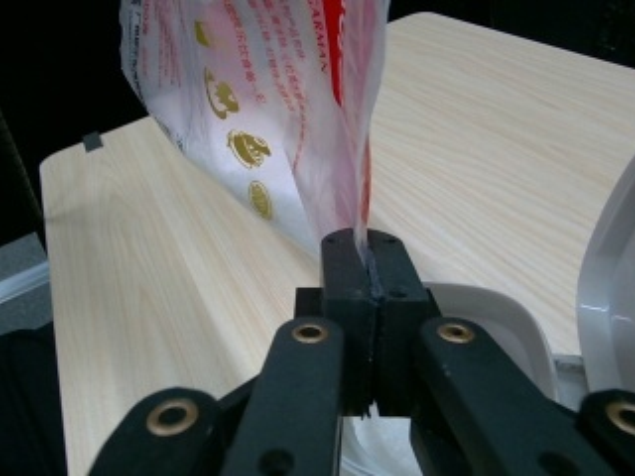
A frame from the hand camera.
how far is it the point at (590, 346) to the point at (503, 377)
Report lengths in cm. Round it. Number only.
10
Checking: how far is the point at (608, 246) from my camera right now? Report lengths in cm. Round it. Number only.
13
Let me know the depth of the point at (68, 165). Report lengths in cm. Round it. Number only.
50
So how far is the point at (630, 244) from the point at (508, 40)? Report lengths in cm. Round it. Number only.
51
